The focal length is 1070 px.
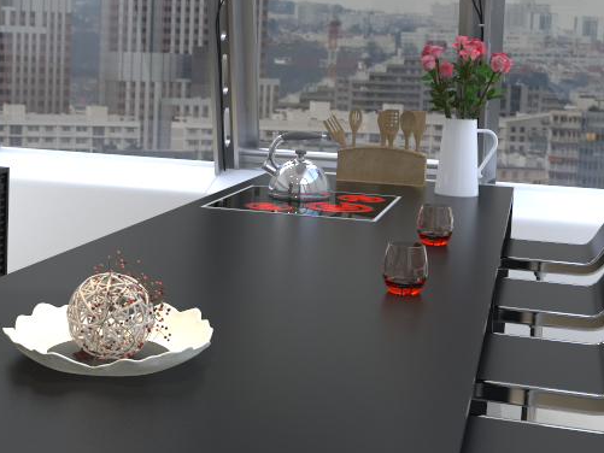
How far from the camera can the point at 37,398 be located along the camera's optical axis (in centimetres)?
150

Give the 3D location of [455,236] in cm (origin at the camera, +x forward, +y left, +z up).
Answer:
(310, -43, -3)

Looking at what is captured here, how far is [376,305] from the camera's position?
219 centimetres

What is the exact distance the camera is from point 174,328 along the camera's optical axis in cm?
185

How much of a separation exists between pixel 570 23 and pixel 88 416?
168 inches

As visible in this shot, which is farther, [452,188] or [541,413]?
[541,413]

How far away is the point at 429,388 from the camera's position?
65.6 inches

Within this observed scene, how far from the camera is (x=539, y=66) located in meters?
5.34

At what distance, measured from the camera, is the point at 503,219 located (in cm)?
348

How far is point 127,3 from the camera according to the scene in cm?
568

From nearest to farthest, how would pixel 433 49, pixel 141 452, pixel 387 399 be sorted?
pixel 141 452
pixel 387 399
pixel 433 49

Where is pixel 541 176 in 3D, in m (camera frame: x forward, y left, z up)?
(5.58, -1.22, 0.26)

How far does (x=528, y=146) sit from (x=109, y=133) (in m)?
2.31

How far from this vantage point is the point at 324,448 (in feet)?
4.55

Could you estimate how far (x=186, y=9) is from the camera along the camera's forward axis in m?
5.62

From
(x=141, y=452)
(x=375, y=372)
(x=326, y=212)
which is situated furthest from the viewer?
(x=326, y=212)

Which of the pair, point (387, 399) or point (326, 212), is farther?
point (326, 212)

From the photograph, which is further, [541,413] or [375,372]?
[541,413]

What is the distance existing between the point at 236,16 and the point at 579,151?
186 centimetres

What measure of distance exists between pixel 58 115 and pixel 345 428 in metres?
4.91

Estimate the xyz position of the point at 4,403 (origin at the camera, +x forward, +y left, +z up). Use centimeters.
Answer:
(148, 41, -24)

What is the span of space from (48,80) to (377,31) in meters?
1.91

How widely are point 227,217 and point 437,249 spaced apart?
2.27 ft
